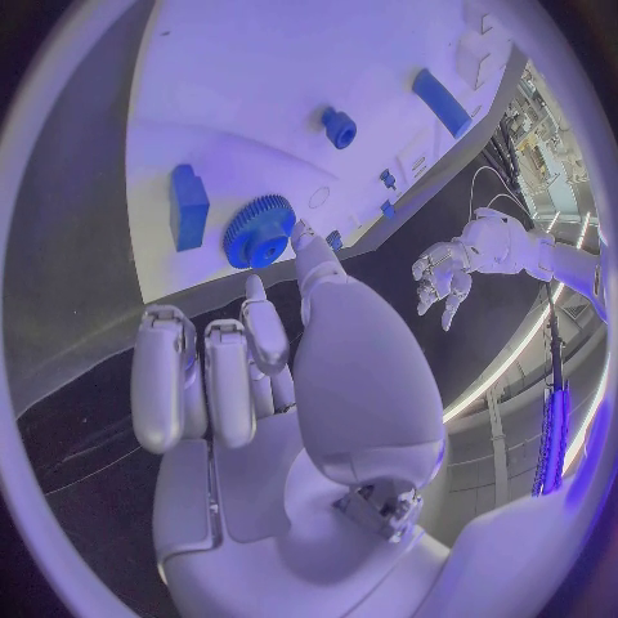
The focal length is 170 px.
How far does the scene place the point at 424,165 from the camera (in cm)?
19.1

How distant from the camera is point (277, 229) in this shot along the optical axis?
4.60 inches

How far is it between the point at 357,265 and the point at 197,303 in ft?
2.814

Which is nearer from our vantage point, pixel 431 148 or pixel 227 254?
pixel 227 254

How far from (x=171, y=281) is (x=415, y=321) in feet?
3.589

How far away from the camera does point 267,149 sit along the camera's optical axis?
0.076 meters

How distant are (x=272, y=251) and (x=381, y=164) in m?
0.145

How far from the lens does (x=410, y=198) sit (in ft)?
1.142

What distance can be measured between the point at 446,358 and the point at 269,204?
1.263m

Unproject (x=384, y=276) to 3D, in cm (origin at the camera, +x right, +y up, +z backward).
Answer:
(43.9, 14.0, -87.8)

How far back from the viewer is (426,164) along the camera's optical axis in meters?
0.194

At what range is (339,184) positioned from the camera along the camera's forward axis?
0.148 m

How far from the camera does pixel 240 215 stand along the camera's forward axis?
10.3 centimetres

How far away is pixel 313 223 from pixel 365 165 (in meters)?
0.076

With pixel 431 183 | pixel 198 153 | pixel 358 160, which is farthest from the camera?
pixel 431 183

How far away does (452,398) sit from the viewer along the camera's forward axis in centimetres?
91.5

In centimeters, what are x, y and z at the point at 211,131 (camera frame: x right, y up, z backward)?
(-3.7, 5.7, -5.1)

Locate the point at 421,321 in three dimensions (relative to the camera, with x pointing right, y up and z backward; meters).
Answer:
(0.692, -0.061, -0.879)

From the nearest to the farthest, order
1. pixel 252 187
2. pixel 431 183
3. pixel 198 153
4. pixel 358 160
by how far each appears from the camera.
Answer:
pixel 198 153 < pixel 252 187 < pixel 358 160 < pixel 431 183

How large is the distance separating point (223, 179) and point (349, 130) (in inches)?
2.56

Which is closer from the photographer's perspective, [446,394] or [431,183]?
[431,183]

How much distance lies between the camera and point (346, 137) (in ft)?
0.213

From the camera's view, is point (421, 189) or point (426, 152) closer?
point (426, 152)
